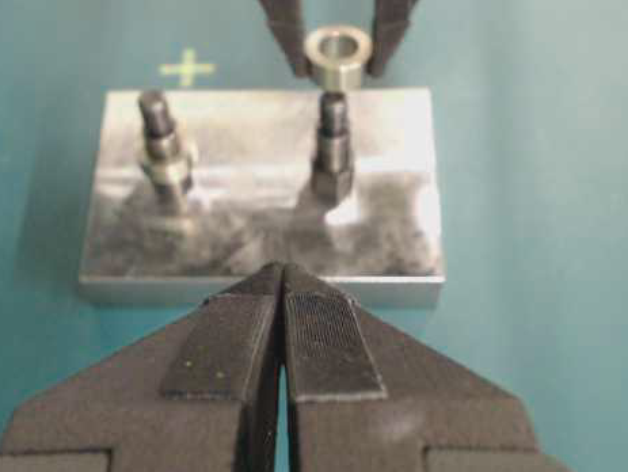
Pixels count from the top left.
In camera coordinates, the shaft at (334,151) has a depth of 35 centimeters.
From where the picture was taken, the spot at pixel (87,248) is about 37 centimeters away.
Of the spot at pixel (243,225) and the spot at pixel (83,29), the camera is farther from the spot at pixel (83,29).
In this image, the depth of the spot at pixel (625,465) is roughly 34 centimeters.
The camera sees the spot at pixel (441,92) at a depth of 44 centimeters.
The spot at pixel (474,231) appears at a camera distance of 39 centimeters.
